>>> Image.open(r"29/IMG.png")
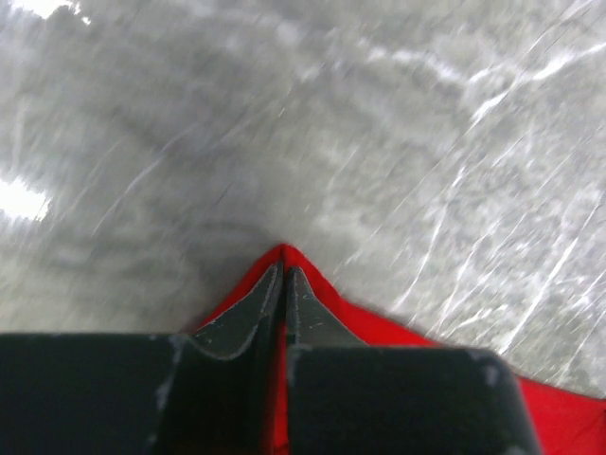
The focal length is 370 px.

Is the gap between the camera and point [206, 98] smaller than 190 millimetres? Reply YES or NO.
YES

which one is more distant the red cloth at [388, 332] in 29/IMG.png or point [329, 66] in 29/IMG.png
the red cloth at [388, 332] in 29/IMG.png

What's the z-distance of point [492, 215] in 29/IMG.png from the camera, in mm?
~200 millimetres

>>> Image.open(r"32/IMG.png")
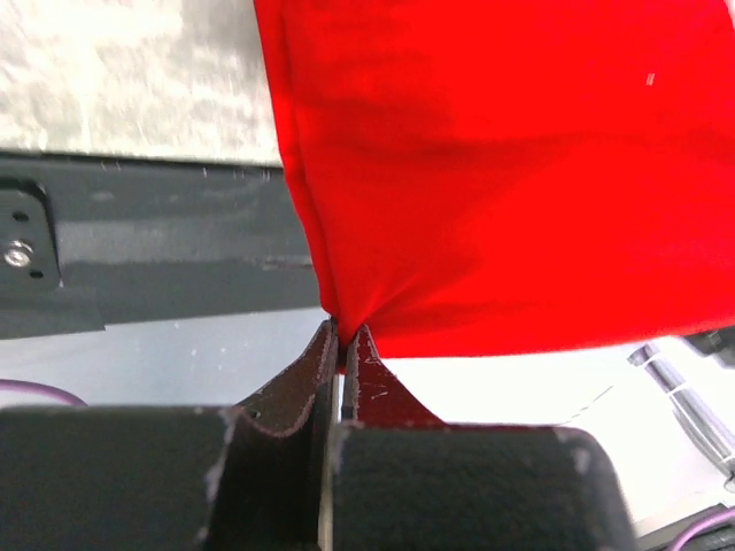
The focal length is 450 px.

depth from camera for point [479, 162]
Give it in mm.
~237 millimetres

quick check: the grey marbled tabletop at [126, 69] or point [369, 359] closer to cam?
point [369, 359]

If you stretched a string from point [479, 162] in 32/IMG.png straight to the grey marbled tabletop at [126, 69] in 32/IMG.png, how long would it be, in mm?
~173 millimetres

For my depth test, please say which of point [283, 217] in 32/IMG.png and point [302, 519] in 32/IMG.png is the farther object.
point [283, 217] in 32/IMG.png

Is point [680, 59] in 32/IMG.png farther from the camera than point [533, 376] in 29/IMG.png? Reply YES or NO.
NO

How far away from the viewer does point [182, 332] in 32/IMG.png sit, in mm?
~324 millimetres

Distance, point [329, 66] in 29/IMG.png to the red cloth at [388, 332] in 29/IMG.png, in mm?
~138 millimetres

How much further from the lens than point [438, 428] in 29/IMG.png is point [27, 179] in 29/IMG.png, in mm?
~79 millimetres

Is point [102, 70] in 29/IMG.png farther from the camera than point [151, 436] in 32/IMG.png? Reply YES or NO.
YES

